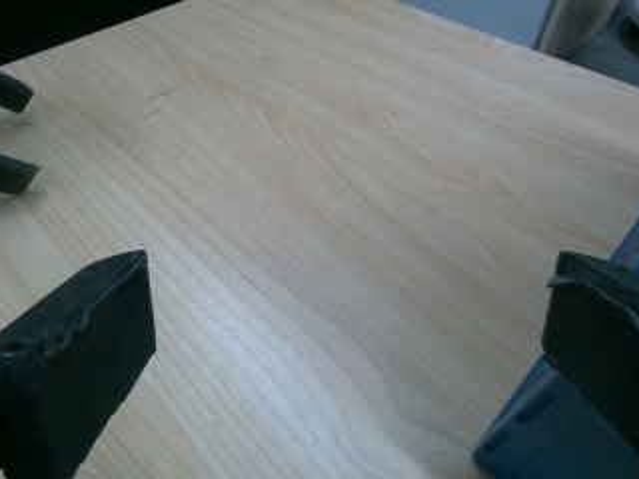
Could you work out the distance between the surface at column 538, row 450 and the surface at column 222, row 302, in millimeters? 155 mm.
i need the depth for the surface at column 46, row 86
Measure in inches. 14.5 in.
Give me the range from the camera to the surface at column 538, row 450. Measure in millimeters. 145 mm.
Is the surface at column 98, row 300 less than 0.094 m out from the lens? Yes.
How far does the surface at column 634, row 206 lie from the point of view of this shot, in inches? 10.8 in.
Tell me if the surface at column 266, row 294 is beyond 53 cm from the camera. No.
